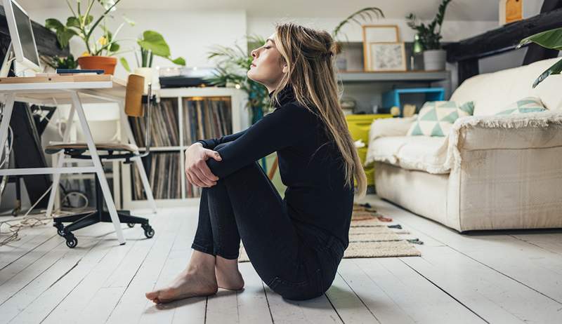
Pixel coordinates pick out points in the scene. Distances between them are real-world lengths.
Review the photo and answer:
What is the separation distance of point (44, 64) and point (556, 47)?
3.38 metres

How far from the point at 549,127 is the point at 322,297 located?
1.42 m

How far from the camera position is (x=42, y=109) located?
379 cm

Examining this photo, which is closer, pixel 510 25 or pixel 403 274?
pixel 403 274

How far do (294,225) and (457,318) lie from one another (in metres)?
0.50

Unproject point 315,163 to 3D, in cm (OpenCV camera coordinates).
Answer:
(10, 0, 135)

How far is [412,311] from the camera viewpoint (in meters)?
1.34

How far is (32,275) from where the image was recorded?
1.82 m

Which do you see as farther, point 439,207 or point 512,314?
point 439,207

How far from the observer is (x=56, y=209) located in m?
3.39

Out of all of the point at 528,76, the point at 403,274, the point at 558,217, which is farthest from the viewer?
the point at 528,76

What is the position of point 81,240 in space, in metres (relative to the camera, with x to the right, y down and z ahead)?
(-1.02, 0.40, 2.46)

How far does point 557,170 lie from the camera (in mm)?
2273

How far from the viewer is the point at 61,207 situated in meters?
3.53

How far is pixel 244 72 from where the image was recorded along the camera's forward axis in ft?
13.5

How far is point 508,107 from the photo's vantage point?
2764mm

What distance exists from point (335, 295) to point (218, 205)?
48 centimetres

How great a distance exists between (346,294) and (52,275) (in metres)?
1.11

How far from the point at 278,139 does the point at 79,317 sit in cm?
75

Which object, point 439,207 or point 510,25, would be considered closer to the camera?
point 439,207

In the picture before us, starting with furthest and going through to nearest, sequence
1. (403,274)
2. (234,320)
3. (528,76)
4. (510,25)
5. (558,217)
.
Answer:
1. (510,25)
2. (528,76)
3. (558,217)
4. (403,274)
5. (234,320)

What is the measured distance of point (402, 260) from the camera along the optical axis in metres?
1.92

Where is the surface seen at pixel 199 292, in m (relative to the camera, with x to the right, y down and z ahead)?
(-0.25, 0.40, 1.46)
